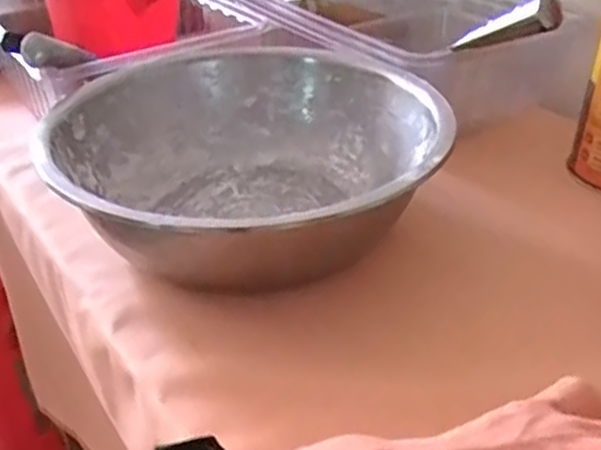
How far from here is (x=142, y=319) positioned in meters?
0.519

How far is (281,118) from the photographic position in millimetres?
739

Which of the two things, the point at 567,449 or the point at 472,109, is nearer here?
the point at 567,449

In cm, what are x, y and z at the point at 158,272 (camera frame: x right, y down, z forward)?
(-11.0, 3.7, 53.2)

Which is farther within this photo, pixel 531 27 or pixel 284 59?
pixel 284 59

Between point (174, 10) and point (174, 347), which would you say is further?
point (174, 10)

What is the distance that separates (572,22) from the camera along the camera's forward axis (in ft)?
2.577

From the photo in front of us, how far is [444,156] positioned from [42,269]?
36.3cm

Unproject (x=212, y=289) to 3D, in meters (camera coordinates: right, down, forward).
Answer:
(-0.068, 0.050, 0.530)

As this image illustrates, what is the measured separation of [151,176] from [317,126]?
0.585ft

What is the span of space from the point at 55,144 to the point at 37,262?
115 mm

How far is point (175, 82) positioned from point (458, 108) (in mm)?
315

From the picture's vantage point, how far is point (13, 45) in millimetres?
648

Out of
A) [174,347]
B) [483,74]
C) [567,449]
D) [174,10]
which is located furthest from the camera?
[174,10]

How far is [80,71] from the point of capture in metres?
0.682

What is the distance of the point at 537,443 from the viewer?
229 mm

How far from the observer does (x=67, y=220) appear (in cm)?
65.0

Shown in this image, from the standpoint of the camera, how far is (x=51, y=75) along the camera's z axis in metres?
0.667

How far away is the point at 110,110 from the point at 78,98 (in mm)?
36

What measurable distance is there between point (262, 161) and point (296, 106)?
0.067m

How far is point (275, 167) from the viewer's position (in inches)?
28.83

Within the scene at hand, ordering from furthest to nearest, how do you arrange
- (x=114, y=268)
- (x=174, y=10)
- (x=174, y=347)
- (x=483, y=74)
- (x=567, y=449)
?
(x=174, y=10) > (x=483, y=74) > (x=114, y=268) > (x=174, y=347) > (x=567, y=449)

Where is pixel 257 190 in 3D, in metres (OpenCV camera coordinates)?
(-0.043, -0.034, 0.692)
